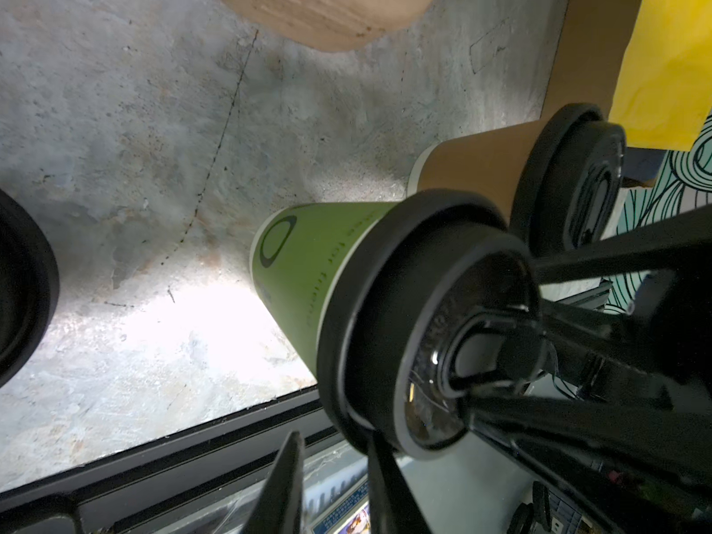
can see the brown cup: Yes.
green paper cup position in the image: (305, 264)
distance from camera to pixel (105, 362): 133 millimeters.
